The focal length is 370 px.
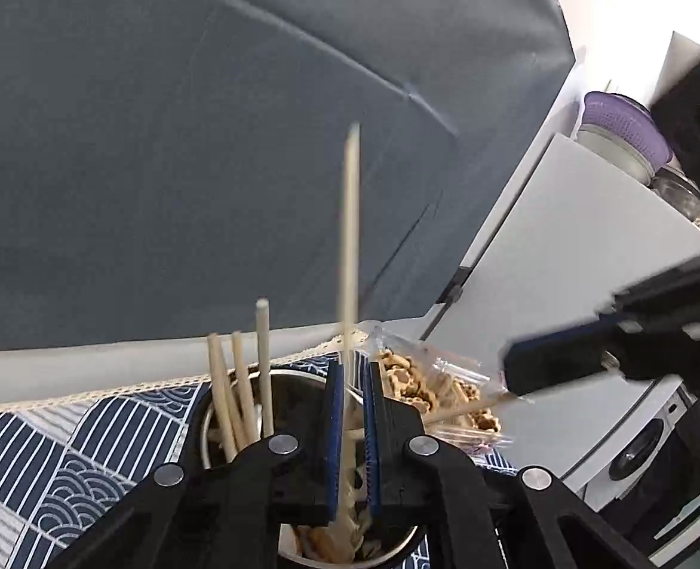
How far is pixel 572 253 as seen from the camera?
2.060 ft

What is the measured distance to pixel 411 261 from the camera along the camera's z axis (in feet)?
1.842

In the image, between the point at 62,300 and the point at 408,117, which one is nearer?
the point at 62,300

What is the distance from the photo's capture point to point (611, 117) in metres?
0.533

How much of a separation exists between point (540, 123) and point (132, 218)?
0.666 meters

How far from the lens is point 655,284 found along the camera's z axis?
4.85 inches

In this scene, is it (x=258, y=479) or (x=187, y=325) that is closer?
(x=258, y=479)

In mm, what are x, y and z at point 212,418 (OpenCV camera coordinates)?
(-52, 51, 126)

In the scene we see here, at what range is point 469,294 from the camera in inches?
30.56

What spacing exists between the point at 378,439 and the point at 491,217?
2.282 ft

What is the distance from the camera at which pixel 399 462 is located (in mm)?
77

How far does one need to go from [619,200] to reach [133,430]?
809 mm

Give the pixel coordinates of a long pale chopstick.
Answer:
[351, 228]

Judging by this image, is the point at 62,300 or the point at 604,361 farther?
the point at 62,300

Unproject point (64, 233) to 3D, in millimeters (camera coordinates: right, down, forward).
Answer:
(-204, -36, 203)

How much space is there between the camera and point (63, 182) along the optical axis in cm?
18.2

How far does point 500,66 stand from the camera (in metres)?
0.395

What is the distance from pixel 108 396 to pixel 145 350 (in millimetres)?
71
